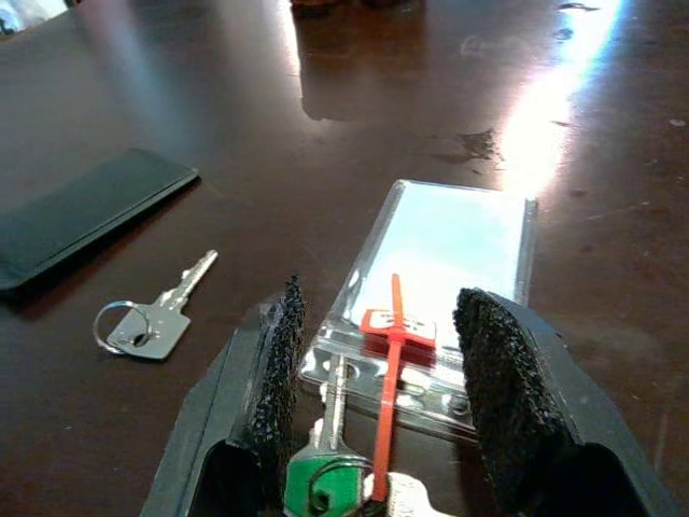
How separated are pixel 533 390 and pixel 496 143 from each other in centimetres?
17.9

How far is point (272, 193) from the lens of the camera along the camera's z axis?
0.222 meters

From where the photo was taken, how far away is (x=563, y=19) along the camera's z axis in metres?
0.332

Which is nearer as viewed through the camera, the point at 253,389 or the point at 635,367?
the point at 253,389

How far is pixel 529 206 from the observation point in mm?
187

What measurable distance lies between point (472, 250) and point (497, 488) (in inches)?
3.93

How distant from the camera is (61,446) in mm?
137

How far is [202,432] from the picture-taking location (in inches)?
2.66

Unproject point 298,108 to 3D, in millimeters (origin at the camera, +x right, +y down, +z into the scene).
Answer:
(-31, -95, 282)

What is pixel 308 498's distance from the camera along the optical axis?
0.343ft

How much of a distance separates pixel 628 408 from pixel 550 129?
0.509ft

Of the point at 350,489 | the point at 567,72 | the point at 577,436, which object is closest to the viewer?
the point at 577,436

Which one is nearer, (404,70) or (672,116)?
(672,116)

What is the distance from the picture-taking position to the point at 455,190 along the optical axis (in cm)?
20.1

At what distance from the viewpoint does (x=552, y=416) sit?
6.9 cm

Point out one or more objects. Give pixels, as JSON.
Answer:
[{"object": "clear plastic card holder", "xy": [441, 280]}, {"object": "red tie", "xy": [390, 357]}]

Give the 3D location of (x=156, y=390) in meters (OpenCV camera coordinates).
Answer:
(-0.064, 0.045, 0.147)

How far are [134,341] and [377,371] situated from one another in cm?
9.2
